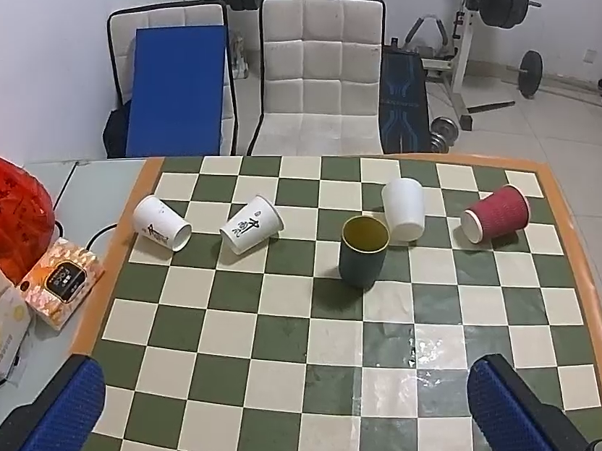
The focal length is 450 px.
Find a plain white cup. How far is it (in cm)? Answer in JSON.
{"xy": [403, 198], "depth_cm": 73.2}
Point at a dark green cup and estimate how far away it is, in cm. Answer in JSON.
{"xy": [362, 234], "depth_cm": 66.5}
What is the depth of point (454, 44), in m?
2.235
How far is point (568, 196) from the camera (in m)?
1.840
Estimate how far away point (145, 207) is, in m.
0.726
